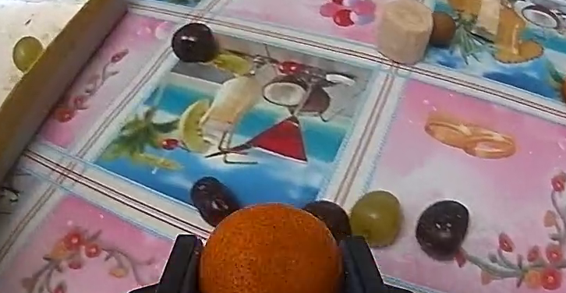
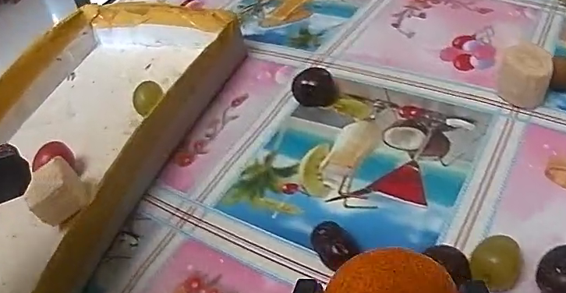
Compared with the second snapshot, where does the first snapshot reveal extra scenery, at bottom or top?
bottom
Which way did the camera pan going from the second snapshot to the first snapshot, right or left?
right
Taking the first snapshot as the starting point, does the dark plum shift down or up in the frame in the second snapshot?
down
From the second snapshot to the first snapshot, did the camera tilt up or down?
down
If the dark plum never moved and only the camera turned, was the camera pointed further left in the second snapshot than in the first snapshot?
yes
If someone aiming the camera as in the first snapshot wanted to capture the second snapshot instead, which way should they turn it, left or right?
left
